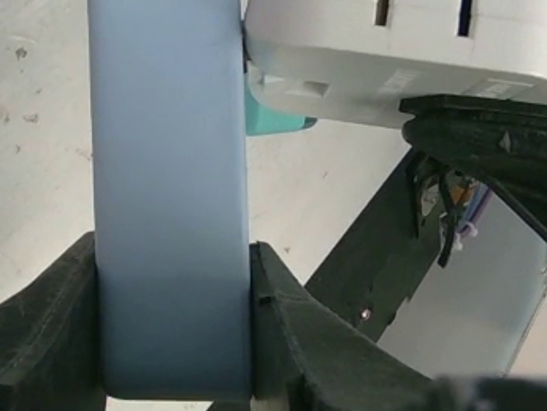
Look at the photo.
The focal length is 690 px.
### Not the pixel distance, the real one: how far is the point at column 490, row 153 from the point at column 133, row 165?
I get 0.065 meters.

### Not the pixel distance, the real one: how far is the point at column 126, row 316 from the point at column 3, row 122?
I get 0.124 meters.

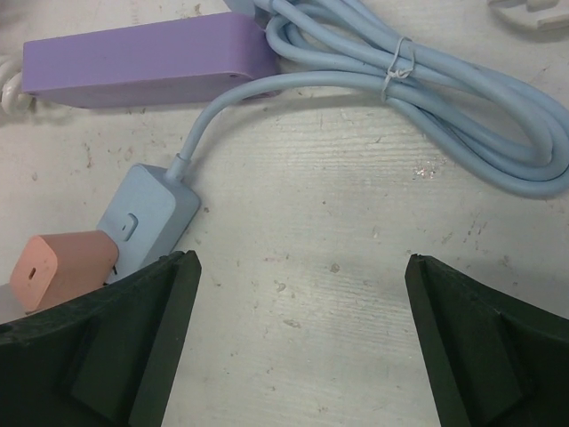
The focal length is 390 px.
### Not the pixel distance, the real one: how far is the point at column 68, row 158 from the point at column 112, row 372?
I get 0.266 meters.

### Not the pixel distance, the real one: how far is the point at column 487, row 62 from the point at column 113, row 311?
I get 0.200 meters.

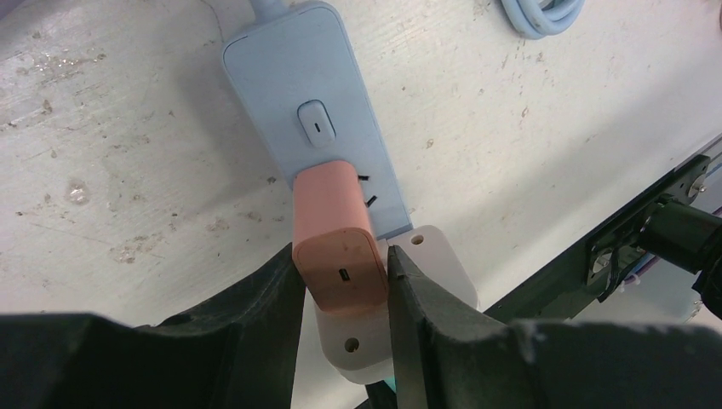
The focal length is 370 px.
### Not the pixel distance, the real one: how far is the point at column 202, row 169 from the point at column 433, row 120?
I get 0.126 meters.

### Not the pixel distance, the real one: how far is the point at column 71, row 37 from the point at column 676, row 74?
I get 0.423 meters.

